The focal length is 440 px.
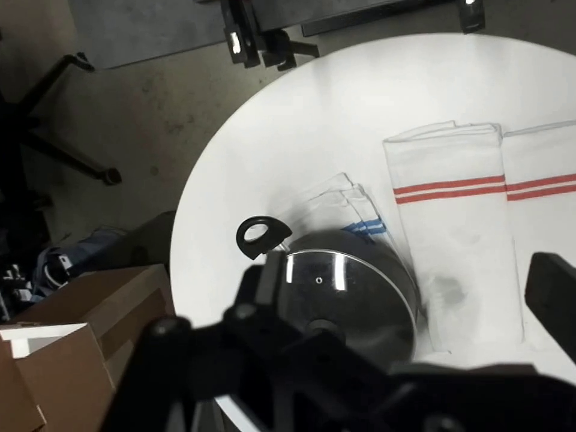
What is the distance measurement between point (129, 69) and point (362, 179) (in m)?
1.21

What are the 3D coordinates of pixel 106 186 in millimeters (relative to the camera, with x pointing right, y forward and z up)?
(-698, 1769, 113)

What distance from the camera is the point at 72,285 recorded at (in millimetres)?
1178

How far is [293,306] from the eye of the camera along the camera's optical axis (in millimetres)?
616

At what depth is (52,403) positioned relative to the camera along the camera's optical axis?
40.86 inches

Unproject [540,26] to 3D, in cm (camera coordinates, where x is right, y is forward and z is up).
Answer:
(62.5, 104.8, 47.2)

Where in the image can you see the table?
(358,90)

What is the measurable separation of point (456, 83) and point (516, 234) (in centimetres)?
22.4

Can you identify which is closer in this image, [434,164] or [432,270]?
[434,164]

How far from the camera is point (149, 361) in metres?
0.10

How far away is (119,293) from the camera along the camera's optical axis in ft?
3.33

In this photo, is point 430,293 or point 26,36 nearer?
point 430,293

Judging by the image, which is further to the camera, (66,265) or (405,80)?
(66,265)

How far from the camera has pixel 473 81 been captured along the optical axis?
21.83 inches

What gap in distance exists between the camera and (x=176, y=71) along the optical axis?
59.00 inches

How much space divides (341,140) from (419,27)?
0.58 meters

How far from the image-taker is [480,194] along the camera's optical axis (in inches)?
23.28

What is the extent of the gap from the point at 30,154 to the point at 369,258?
1.72 metres
